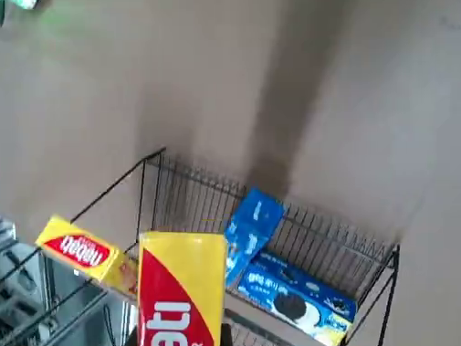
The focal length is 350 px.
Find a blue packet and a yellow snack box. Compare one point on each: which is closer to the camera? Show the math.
Blue packet: at (255, 220), depth ~ 45.3 cm
Yellow snack box: at (68, 243), depth ~ 37.5 cm
Depths: 37.5 < 45.3
Closer to the camera: yellow snack box
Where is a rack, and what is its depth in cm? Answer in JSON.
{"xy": [184, 197], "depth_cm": 62.9}
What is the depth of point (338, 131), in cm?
46.5
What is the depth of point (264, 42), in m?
0.462
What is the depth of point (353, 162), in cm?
47.1
